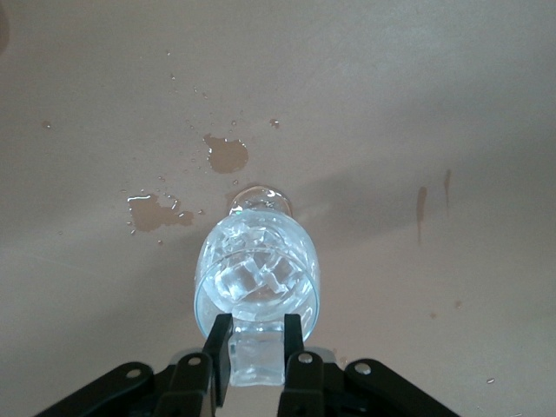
Assess if the spot at pixel [251, 190] is at a larger distance from the camera than the spot at pixel [273, 376]. -> Yes
Is the ice chunk at [257, 359] more in the foreground than the spot at pixel [395, 45]? -> Yes
Please compute the straight-line distance between the ice chunk at [257, 359] and the spot at pixel [273, 376]. No need to be exact. Spell it out. -> One centimetre
Which one's nearer, the spot at pixel [250, 243] or the spot at pixel [109, 282]? -> The spot at pixel [250, 243]
how far is it the spot at pixel [250, 243] to the spot at pixel [109, 282]
No need to be exact. Spell it out. -> Twenty-six centimetres
Find the distance between the spot at pixel [395, 45] and the spot at pixel [452, 163]. No need to be exact. Spell it out. -> Thirteen centimetres
How far back from the lens is the spot at pixel [452, 163]? No need to be exact. Spell it out. -> Thirty-five centimetres
